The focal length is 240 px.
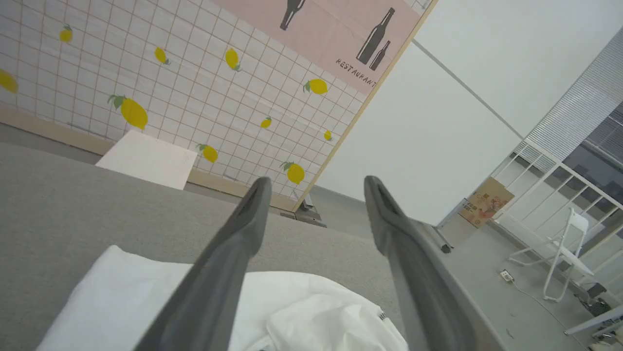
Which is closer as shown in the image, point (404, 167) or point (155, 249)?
point (155, 249)

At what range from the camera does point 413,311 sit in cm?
5.6

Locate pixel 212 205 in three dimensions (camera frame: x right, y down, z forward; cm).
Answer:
(-16.7, 6.6, 39.9)

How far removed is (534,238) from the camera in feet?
9.202

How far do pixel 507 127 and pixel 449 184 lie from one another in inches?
18.67

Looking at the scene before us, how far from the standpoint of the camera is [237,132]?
838mm

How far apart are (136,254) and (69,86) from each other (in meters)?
0.717

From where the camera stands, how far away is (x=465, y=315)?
4.9cm

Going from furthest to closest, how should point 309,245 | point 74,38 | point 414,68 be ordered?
1. point 414,68
2. point 74,38
3. point 309,245

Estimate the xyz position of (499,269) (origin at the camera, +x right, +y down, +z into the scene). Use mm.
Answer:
(1758, 965, 2137)

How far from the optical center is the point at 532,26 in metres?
1.129

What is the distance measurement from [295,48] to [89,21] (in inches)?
21.72

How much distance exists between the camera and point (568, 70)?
49.44 inches

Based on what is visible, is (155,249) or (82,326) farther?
(155,249)

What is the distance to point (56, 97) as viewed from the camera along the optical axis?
659 millimetres

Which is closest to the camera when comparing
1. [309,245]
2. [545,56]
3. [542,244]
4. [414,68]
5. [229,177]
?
[309,245]

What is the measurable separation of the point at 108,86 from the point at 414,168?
1.438 m

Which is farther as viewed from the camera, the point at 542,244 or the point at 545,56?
the point at 542,244

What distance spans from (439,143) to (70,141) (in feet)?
5.361

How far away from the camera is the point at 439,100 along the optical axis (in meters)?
1.198

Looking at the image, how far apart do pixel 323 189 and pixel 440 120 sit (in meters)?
0.733

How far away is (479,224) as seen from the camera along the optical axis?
2679mm

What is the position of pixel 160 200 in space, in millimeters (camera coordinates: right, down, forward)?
(-226, 51, 350)
